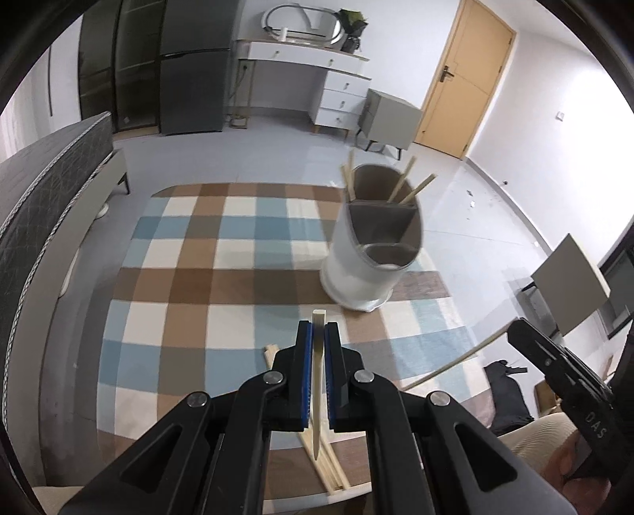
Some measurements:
The range from the camera to the spot at pixel [314, 263] is 40 cm.
From where the picture was taken, the spot at pixel [417, 137] is about 226 cm away.
In this photo, of the spot at pixel [209, 213] and the spot at pixel [164, 395], the one closer to the camera is the spot at pixel [164, 395].
Measured point to point, the spot at pixel [401, 136] and the spot at pixel [492, 214] are 102 cm apart.
The camera sees the spot at pixel [492, 214] at a depth of 166 cm.
From the lens, the spot at pixel [401, 136] is about 159 cm away.
